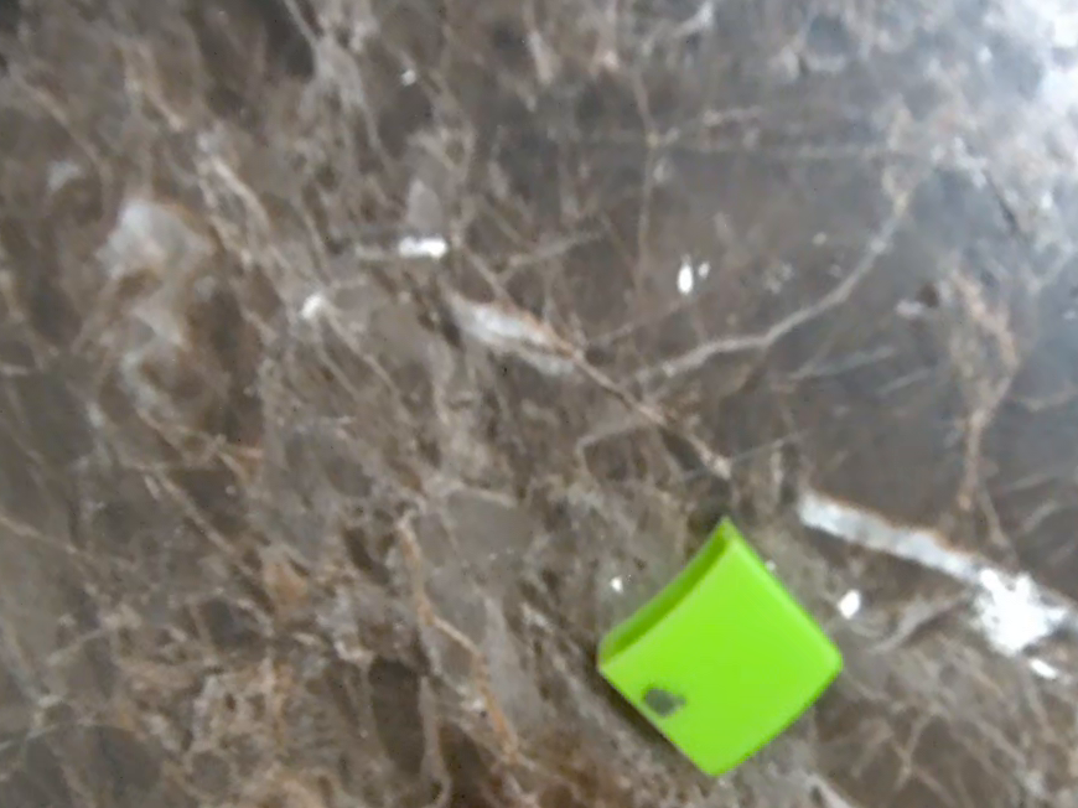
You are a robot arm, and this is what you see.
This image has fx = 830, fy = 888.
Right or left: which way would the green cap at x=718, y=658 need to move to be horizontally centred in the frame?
left
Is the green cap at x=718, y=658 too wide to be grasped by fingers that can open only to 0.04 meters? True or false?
False.
